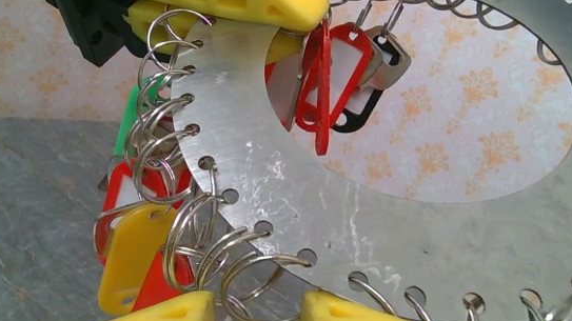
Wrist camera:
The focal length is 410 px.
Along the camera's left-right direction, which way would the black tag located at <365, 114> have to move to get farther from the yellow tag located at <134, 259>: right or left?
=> Right
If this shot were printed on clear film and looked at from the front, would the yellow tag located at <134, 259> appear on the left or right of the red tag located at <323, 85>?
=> Left
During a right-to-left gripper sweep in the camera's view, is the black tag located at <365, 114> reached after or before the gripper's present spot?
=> Before
